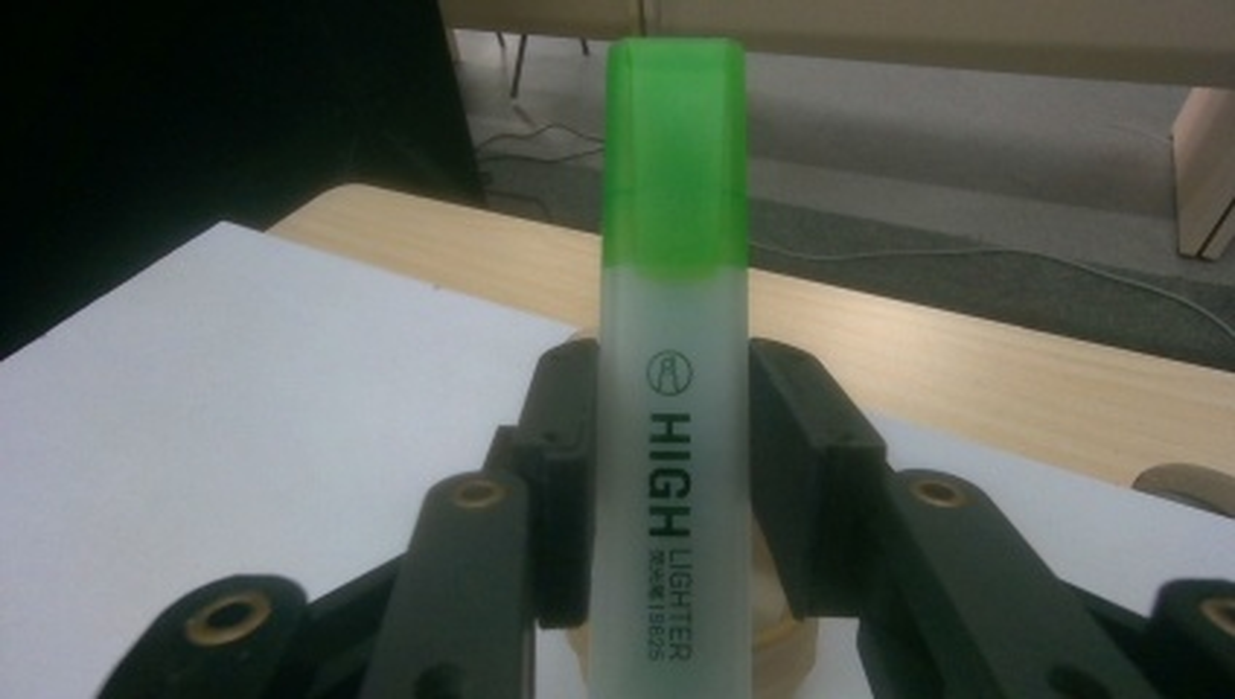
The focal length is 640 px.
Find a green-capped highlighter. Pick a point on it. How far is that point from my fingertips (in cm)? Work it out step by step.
Where the fingertips would meet: at (666, 386), depth ~ 11.2 cm
Green-capped highlighter: at (671, 569), depth ~ 8.6 cm
Ahead = object depth - fingertip depth = 8.6 - 11.2 = -2.6 cm
Right of the fingertips ~ -0.1 cm
Down from the fingertips ~ 2.4 cm
Straight-line distance = sqrt(ahead**2 + right**2 + down**2) = sqrt((-2.6)**2 + (-0.1)**2 + 2.4**2) = 3.5 cm
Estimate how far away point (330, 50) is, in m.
1.077
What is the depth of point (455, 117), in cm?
132.8
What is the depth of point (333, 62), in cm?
108.7
